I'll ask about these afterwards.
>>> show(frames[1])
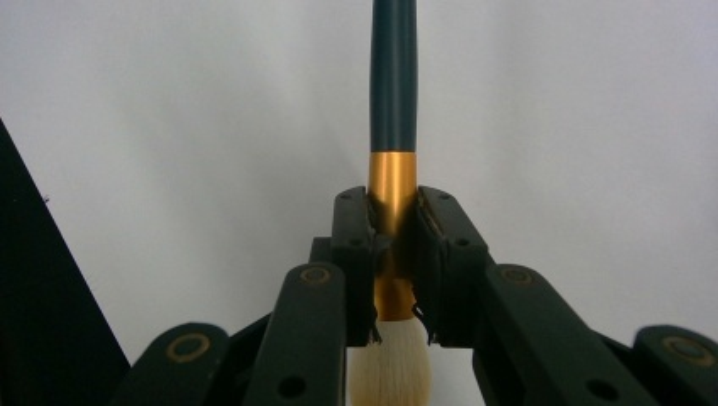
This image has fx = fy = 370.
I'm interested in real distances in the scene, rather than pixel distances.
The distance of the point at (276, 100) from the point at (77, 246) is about 13.0 centimeters.
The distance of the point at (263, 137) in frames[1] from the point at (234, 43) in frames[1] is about 4.9 centimeters.
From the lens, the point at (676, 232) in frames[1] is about 15.8 centimeters away.
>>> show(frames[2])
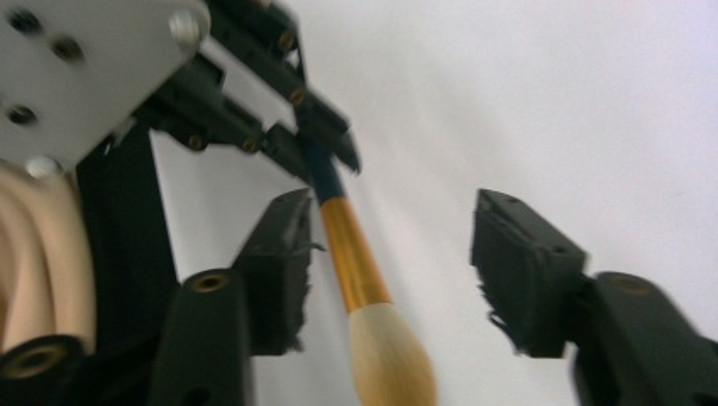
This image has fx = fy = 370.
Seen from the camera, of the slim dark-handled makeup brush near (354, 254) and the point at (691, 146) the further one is the point at (691, 146).
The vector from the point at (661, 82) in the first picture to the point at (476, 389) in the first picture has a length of 15.8 centimeters.
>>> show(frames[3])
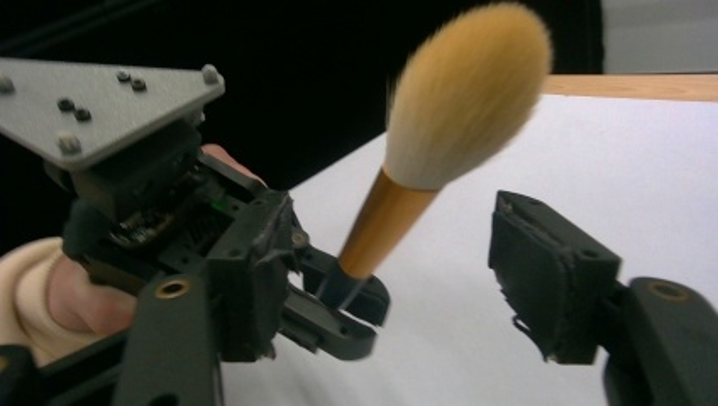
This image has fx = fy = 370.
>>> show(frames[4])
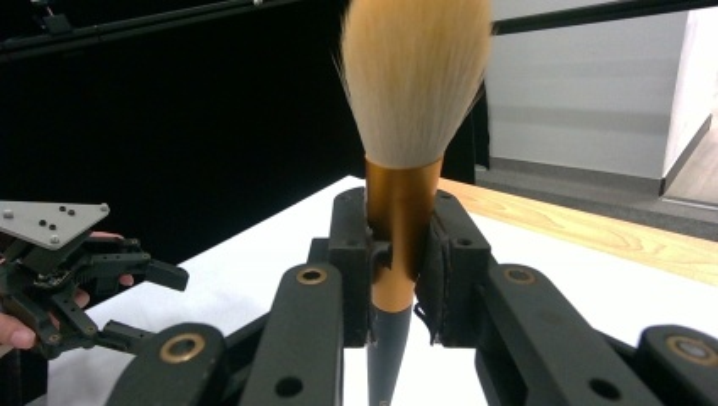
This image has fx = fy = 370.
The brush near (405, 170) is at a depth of 8.0 centimeters.
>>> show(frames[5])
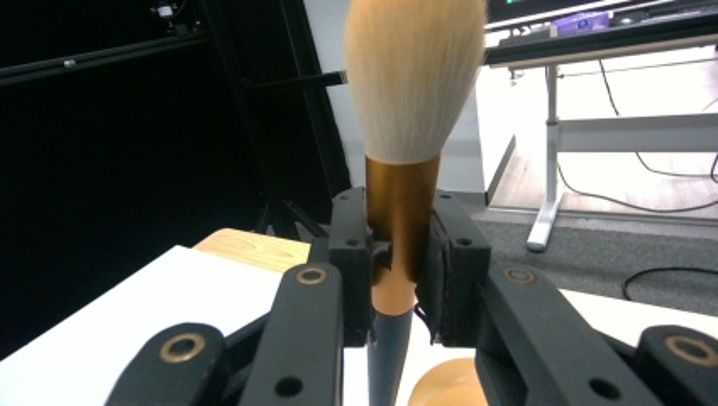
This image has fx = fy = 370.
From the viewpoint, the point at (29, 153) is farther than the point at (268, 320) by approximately 92.3 centimeters.
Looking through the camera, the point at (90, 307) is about 56.4 centimeters away.
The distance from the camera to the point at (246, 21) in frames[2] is 12.9 centimeters.
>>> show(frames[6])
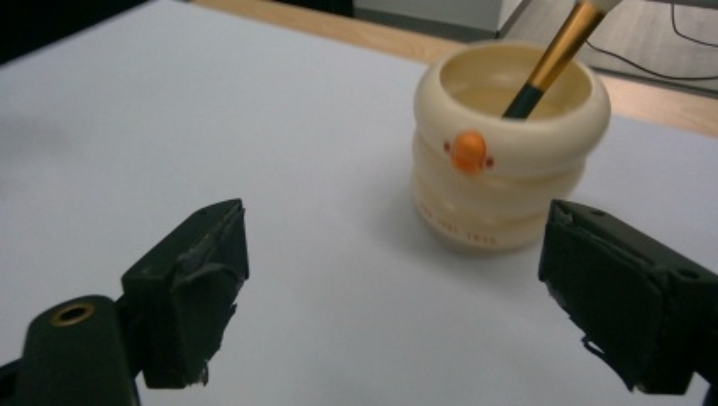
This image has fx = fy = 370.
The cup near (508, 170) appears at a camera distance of 18.2 centimeters.
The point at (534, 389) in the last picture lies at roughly 18.7 centimeters from the camera.
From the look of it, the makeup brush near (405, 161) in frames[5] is 8.0 centimeters from the camera.
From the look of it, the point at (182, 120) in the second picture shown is 14.9 centimeters from the camera.
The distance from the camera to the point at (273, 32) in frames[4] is 117.4 centimeters.
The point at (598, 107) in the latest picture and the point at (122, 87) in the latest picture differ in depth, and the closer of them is the point at (598, 107) in the latest picture.
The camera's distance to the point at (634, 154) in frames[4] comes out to 143.6 centimeters.
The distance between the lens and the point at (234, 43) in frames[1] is 17.9 centimeters.
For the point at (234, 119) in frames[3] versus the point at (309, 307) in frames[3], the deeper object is the point at (234, 119) in frames[3].
